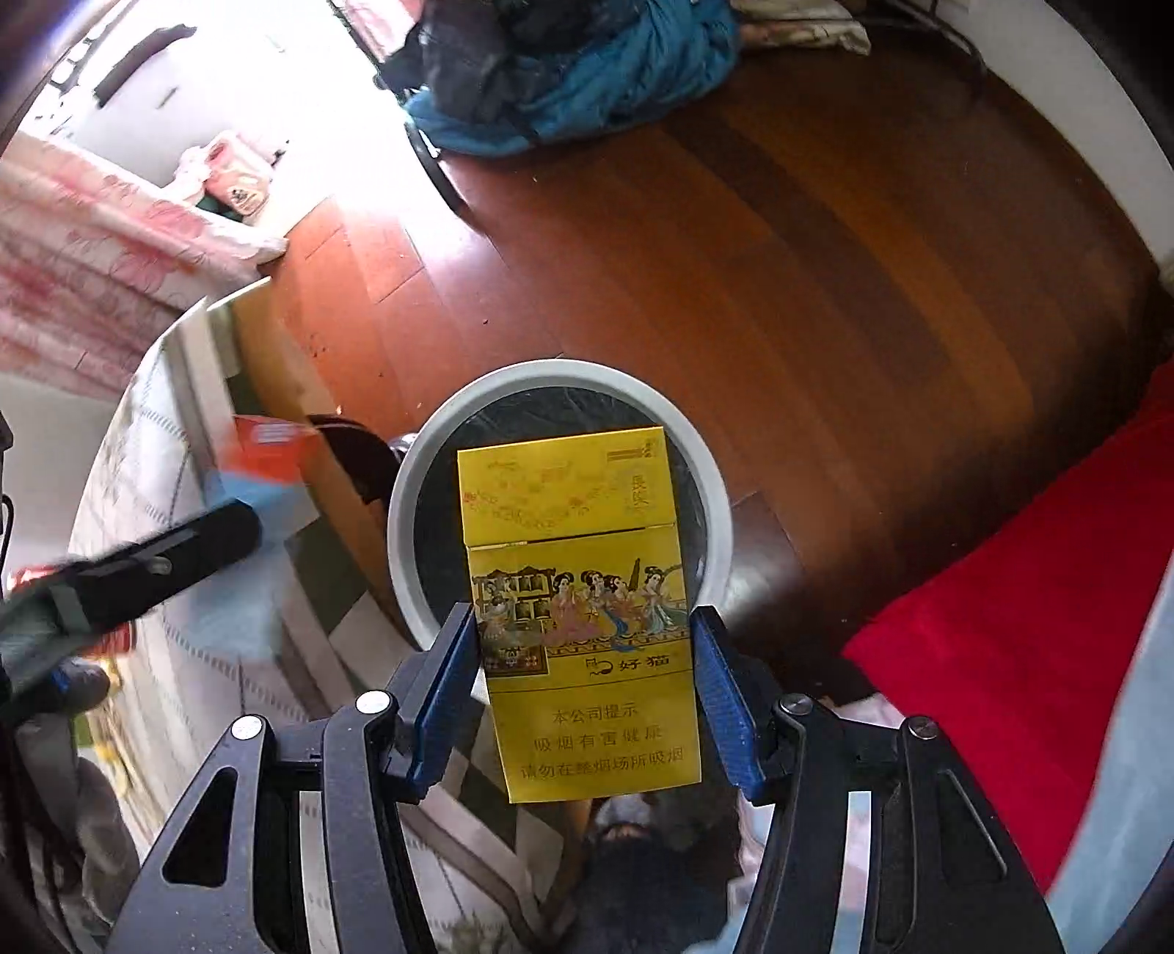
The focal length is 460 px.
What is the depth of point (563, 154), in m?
0.62
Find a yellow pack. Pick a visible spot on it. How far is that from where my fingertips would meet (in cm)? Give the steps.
Where the fingertips would meet: at (588, 624), depth: about 12.9 cm
Yellow pack: at (572, 544), depth: about 9.9 cm
Ahead = object depth - fingertip depth = 9.9 - 12.9 = -3.0 cm
Right of the fingertips: about -0.4 cm
Down from the fingertips: about -2.7 cm
Total distance = sqrt(ahead^2 + right^2 + down^2) = sqrt((-3.0)^2 + (-0.4)^2 + (-2.7)^2) = 4.1 cm
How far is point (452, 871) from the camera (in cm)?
20.2
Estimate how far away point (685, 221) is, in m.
0.56
